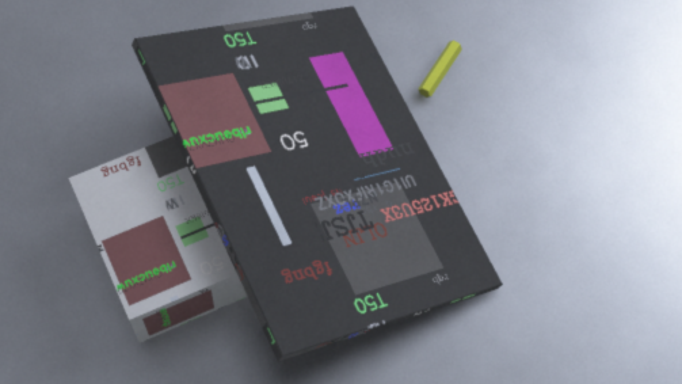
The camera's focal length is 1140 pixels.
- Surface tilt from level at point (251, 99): 23°
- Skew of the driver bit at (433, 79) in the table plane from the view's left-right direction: 59°
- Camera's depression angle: 68°
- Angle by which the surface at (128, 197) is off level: 0°
